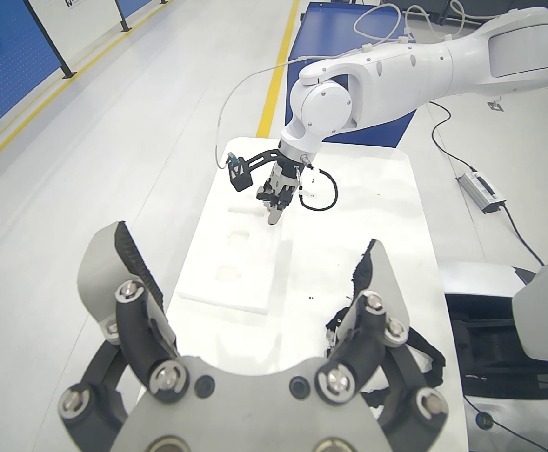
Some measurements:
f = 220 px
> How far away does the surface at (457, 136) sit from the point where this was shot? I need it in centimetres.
~175.7 centimetres
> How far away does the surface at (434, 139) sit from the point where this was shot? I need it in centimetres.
~173.6 centimetres
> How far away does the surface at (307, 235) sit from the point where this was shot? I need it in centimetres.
~57.7 centimetres
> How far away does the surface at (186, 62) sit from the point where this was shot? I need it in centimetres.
~243.5 centimetres
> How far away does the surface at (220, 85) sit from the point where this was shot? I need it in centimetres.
~215.2 centimetres
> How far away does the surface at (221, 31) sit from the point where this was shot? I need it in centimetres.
~290.9 centimetres
